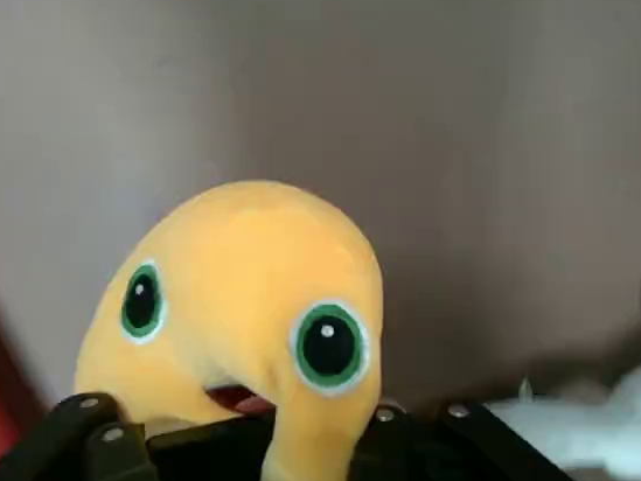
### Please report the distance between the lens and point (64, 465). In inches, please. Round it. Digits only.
4

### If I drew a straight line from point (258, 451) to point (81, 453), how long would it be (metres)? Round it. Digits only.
0.04

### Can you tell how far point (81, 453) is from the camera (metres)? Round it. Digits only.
0.10

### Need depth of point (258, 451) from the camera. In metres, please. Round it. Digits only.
0.09

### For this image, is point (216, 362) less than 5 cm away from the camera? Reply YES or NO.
NO

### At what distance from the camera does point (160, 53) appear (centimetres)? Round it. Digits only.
26

